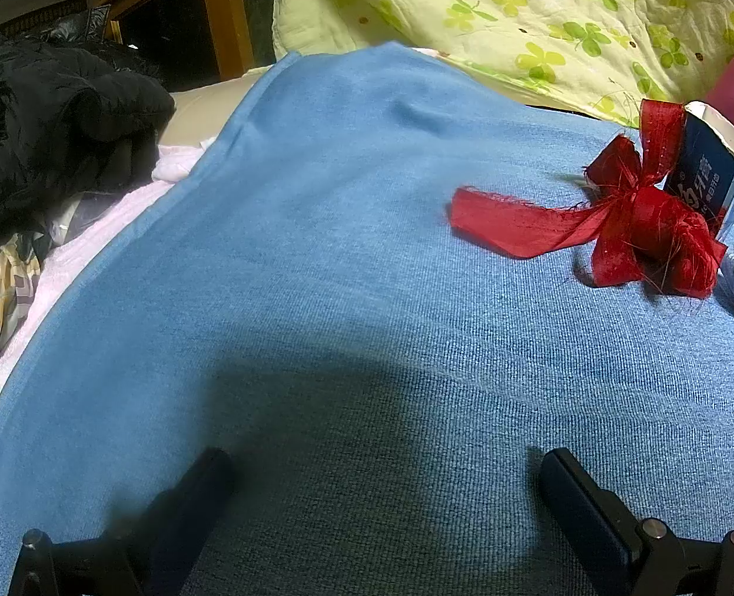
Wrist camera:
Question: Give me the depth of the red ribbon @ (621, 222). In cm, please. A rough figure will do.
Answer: 15

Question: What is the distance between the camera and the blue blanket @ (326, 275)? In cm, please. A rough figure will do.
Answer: 17

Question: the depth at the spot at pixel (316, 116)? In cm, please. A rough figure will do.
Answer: 37

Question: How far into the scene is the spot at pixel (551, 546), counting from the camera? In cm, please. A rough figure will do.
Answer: 7

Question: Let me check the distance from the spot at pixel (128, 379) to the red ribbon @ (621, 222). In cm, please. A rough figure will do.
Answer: 25

